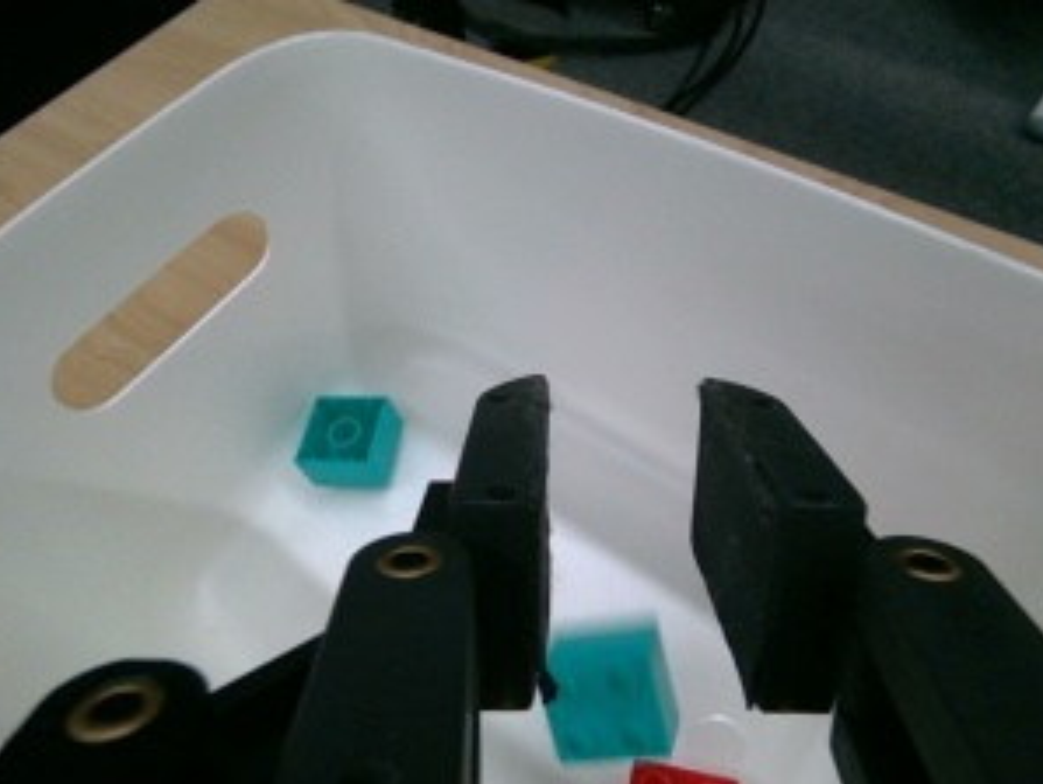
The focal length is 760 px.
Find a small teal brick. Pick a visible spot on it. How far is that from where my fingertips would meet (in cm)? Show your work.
Where the fingertips would meet: pixel (621, 464), depth ≈ 11.2 cm
Small teal brick: pixel (348, 442), depth ≈ 29.9 cm
Ahead = object depth - fingertip depth = 29.9 - 11.2 = 18.7 cm
Right of the fingertips ≈ -9.3 cm
Down from the fingertips ≈ 0.3 cm
Straight-line distance = √(ahead² + right² + down²) = √(18.7² + (-9.3)² + 0.3²) = 20.9 cm
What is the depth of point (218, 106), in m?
0.22
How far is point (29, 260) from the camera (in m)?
0.20
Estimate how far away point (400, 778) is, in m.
0.05
